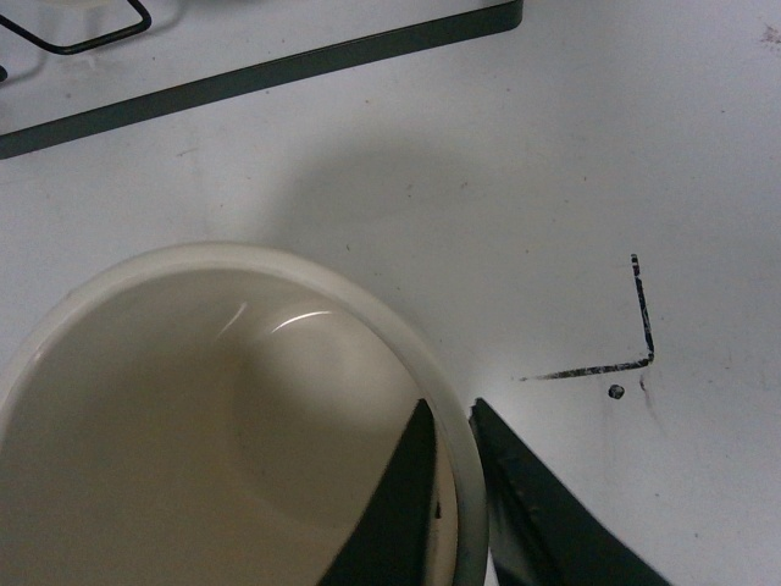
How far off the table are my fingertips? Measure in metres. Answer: The drop is 0.066 metres.
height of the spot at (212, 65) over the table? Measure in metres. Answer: Its height is 0.000 metres.
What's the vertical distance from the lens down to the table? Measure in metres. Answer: It's 0.167 metres up.
